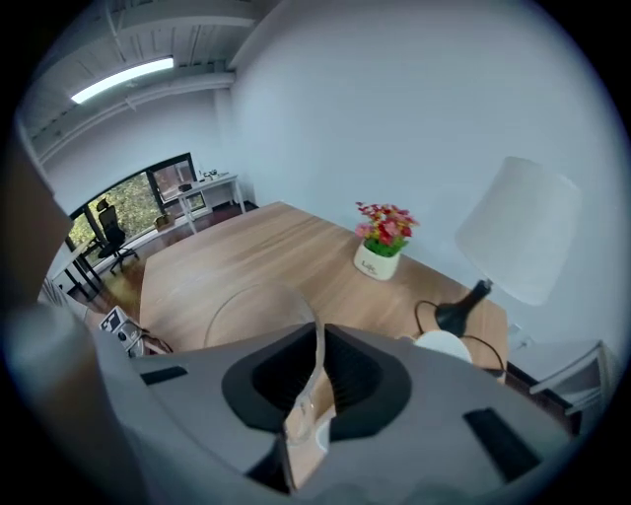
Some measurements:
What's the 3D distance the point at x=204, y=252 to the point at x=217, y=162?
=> Approx. 311.2 cm.
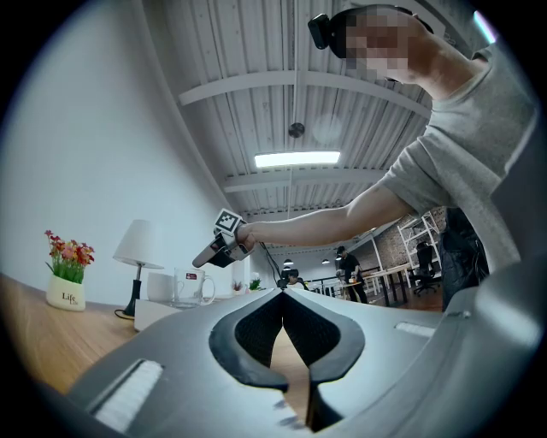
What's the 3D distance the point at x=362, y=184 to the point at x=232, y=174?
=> Approx. 278.7 cm.
